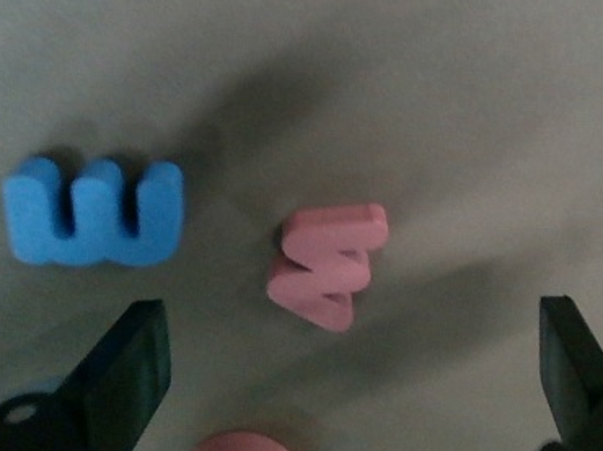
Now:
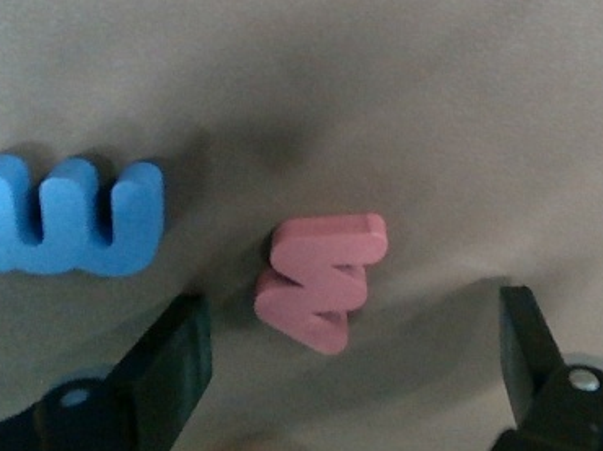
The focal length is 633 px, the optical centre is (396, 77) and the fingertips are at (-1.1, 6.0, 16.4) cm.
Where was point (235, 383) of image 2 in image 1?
[249, 360]
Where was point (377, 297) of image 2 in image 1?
[381, 276]
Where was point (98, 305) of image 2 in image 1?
[123, 292]
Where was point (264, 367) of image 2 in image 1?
[277, 344]
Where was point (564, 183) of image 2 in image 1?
[554, 165]
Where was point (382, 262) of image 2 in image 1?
[384, 246]
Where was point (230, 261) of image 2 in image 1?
[245, 248]
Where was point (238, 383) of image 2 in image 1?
[252, 360]
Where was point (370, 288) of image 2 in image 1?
[373, 271]
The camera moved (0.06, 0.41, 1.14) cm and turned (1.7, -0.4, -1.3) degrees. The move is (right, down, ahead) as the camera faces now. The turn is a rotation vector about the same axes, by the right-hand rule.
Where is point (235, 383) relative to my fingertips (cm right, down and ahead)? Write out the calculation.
Same point in image 1: (249, 360)
Lens distortion: small, but the point shifts too little to triangulate reliably
Estimated depth ≈ 15.8 cm
Right of the camera = (x - centre x) × depth / focal length = (235 - 396) × 15.8 / 633 = -4.0 cm
Down from the camera = (y - centre y) × depth / focal length = (383 - 77) × 15.8 / 633 = 7.6 cm
Offset = (right, down, depth) - fingertips = (-4.0, 7.6, 15.8) - (-1.1, 6.0, 16.4) = (-2.9, 1.6, -0.6) cm
Between the fingers? maybe
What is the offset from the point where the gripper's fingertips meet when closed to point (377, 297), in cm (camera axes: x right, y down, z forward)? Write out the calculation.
Same point in image 1: (381, 276)
Lens distortion: small
Corrected for the turn = (381, 276) rotated by (-1.7, 0.4, 1.3) degrees = (381, 296)
Disparity in x = 381 - 377 = 4 px, too small to triangulate
Estimated depth ≈ 15.2 cm
Right of the camera = (x - centre x) × depth / focal length = (377 - 396) × 15.2 / 633 = -0.5 cm
Down from the camera = (y - centre y) × depth / focal length = (297 - 77) × 15.2 / 633 = 5.3 cm
Offset = (right, down, depth) - fingertips = (-0.5, 5.3, 15.2) - (-1.1, 6.0, 16.4) = (0.6, -0.7, -1.2) cm
Between the fingers? yes
